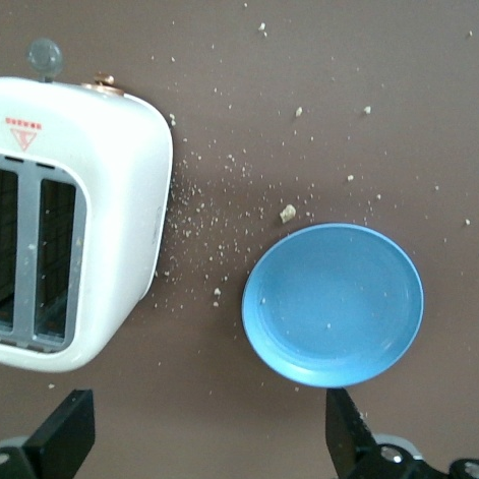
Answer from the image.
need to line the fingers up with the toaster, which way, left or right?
left

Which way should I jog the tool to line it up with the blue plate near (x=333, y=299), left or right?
right

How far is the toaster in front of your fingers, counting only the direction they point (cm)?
12.3 cm

